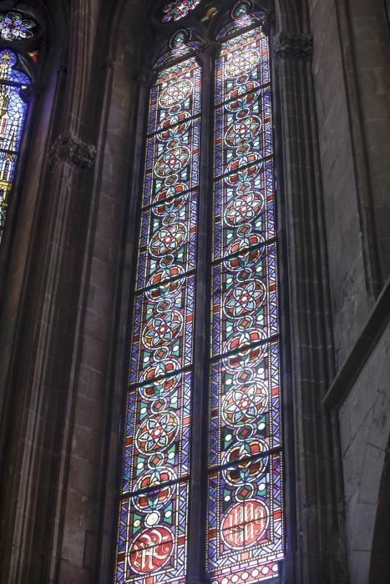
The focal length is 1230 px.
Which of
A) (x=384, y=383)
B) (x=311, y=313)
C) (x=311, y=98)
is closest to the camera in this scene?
(x=384, y=383)

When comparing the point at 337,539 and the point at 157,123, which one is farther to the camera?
the point at 157,123

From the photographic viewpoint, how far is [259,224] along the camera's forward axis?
13.0 meters

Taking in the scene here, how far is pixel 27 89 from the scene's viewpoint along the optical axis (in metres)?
16.3

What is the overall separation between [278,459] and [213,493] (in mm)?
716

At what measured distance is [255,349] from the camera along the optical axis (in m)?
11.9

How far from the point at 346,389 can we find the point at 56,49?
8318 mm

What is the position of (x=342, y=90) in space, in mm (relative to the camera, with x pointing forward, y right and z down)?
(11703, 1410, -1924)

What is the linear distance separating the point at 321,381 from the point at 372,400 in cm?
119

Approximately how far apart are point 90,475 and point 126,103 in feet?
17.6

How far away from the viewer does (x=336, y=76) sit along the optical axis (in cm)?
1205

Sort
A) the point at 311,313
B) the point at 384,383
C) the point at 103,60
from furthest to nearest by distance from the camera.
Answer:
the point at 103,60 > the point at 311,313 > the point at 384,383

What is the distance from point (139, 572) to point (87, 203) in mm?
4591

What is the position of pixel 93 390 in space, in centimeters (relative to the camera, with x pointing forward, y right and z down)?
(1238, -103, 99)

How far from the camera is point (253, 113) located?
14.2 m

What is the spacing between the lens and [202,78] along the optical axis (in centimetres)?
1515

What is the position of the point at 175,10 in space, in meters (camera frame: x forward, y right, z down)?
(16.44, -0.26, -3.78)

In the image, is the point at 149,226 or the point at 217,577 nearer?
the point at 217,577

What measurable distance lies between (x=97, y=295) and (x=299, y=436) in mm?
3701

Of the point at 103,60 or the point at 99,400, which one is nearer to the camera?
the point at 99,400

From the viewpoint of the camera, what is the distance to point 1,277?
14203 mm

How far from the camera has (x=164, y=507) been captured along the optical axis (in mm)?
11469

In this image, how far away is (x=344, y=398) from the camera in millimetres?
10078
